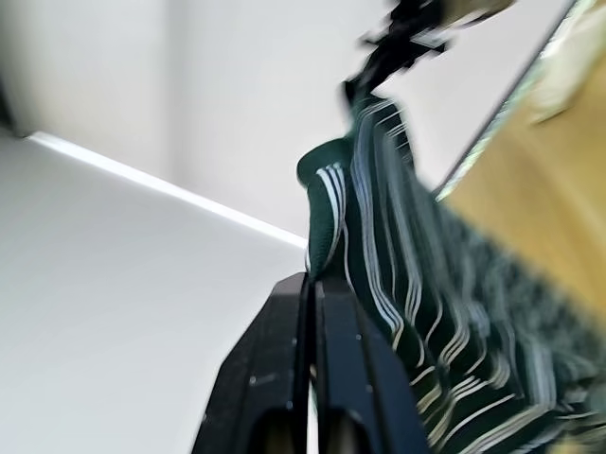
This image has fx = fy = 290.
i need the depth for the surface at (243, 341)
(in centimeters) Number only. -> 6.5
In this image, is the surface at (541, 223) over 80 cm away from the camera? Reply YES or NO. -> NO
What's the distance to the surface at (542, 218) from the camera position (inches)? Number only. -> 21.2
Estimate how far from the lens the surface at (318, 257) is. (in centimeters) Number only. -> 9.6
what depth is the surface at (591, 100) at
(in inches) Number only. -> 20.7
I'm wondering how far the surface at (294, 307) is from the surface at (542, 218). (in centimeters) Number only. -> 64.8
